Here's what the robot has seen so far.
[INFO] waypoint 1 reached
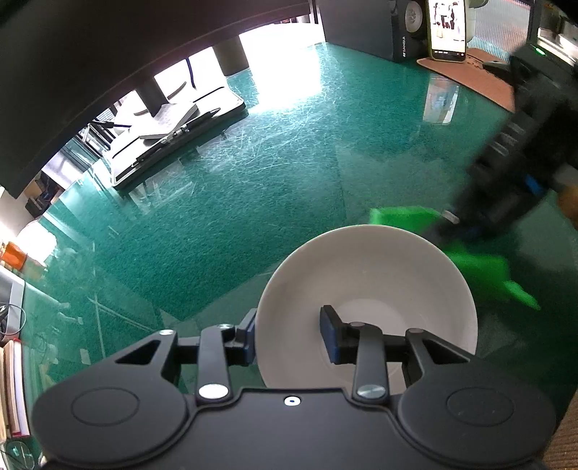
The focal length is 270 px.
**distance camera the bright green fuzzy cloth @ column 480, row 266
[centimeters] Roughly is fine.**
Approx. 14 centimetres

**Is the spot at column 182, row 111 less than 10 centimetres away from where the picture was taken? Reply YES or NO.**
NO

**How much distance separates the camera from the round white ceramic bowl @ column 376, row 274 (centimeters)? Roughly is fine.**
Approx. 14 centimetres

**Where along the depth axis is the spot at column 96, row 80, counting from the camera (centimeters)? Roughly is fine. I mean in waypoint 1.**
Approx. 22 centimetres

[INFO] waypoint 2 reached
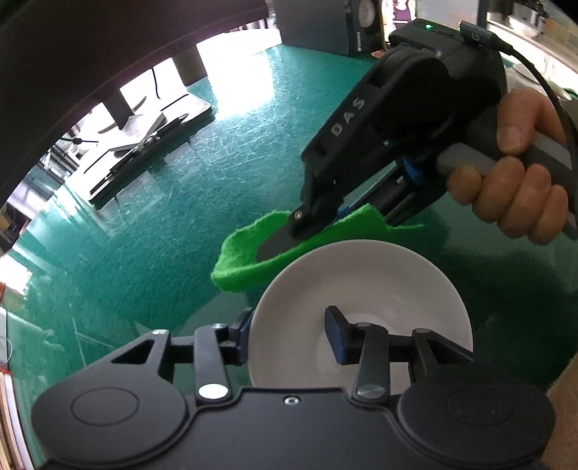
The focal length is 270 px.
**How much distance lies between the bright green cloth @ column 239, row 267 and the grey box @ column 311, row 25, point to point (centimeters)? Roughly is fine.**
Approx. 50 centimetres

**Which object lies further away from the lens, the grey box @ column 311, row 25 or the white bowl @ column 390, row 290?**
The grey box

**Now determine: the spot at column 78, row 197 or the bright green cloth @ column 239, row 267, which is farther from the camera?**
The spot at column 78, row 197

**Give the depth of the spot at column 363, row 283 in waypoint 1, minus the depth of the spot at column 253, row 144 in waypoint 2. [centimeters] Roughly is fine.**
-15 centimetres

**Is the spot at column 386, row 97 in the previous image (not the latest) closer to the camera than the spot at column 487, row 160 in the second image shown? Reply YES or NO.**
NO

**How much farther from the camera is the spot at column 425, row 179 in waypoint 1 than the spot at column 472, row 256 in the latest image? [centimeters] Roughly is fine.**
4 centimetres

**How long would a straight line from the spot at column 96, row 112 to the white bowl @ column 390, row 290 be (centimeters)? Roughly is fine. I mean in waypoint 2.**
Approx. 106 centimetres

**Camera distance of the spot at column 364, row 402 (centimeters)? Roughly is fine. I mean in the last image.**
Approx. 6 centimetres

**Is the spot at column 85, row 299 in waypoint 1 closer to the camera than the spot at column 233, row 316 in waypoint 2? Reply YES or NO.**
NO

